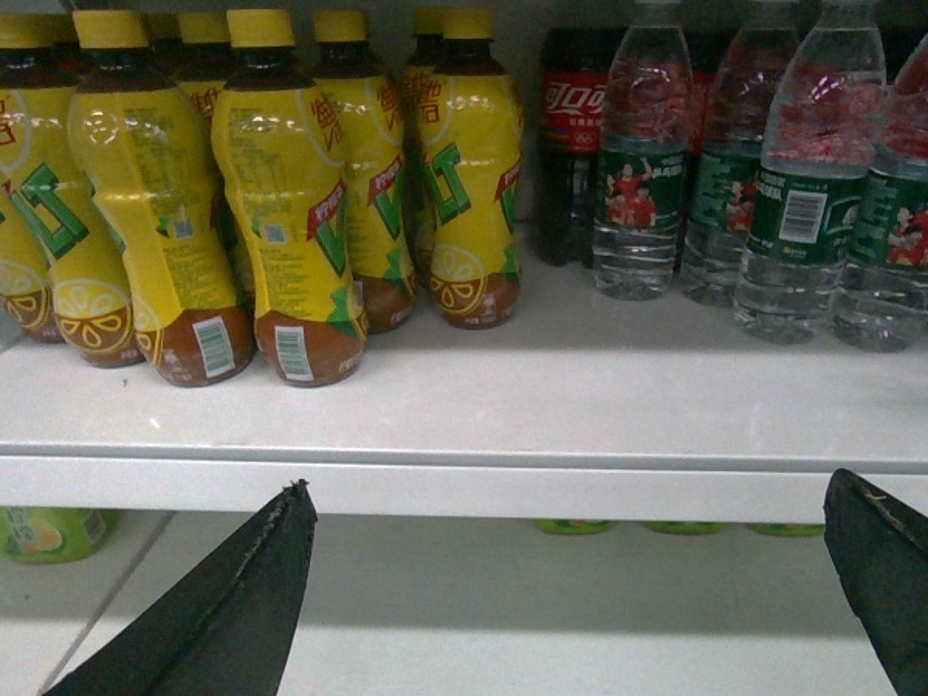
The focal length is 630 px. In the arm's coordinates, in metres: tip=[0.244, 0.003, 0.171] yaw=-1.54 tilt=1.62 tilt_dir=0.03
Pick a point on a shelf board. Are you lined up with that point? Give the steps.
Shelf board: pixel (597, 406)
Where the gripper would land if lowered straight down: below the picture
Offset right in the picture ≈ 0.044 m
Offset up in the picture ≈ 0.242 m
Picture right, in the arm's axes = (cos(yaw), sin(yaw)) = (cos(-1.54), sin(-1.54)) = (0.031, -1.000)
Picture up, in the arm's axes = (-sin(yaw), cos(yaw)) = (1.000, 0.031)
Move = offset right · picture right + offset up · picture up = 0.044 · (0.031, -1.000) + 0.242 · (1.000, 0.031) = (0.243, -0.036) m
New position = tip + move = (0.244, 0.003) + (0.243, -0.036) = (0.487, -0.033) m
Distance to move = √(0.243² + (-0.036)²) = 0.246 m
Lined up (within 0.02 m)? 0.246 ≥ 0.02, so no
